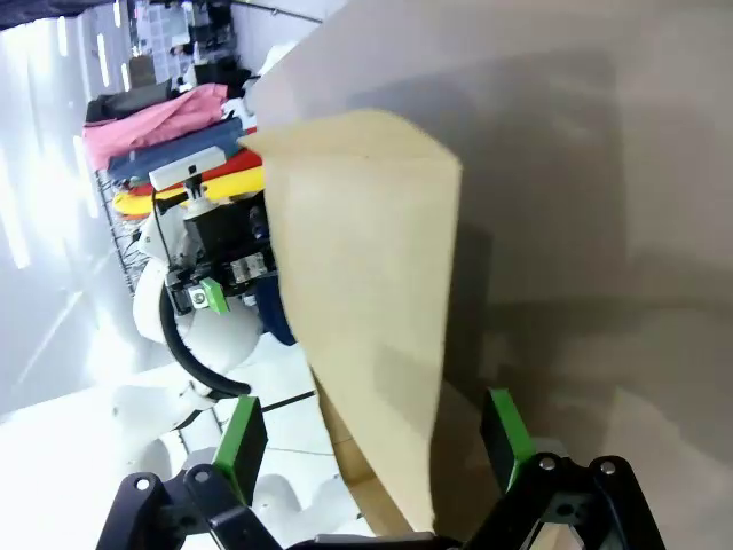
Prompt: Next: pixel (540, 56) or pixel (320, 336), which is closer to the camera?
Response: pixel (540, 56)

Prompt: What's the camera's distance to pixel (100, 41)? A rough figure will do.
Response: 520 cm

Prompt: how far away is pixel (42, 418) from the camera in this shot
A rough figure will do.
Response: 153 cm

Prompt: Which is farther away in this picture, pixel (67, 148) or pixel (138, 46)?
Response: pixel (138, 46)

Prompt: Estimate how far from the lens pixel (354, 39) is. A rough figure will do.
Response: 26 cm

